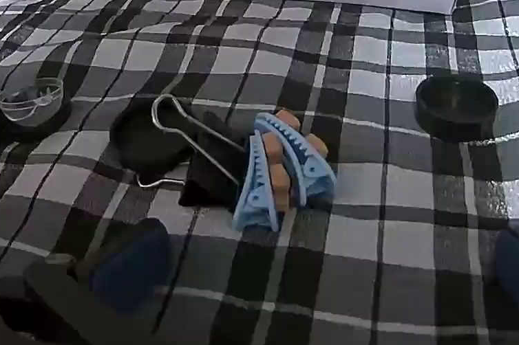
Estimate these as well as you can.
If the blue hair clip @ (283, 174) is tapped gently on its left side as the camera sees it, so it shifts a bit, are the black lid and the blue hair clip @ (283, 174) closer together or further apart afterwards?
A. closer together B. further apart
A
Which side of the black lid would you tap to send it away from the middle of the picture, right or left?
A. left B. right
A
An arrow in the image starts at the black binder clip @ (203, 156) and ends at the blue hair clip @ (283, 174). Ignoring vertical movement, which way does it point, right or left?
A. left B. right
B
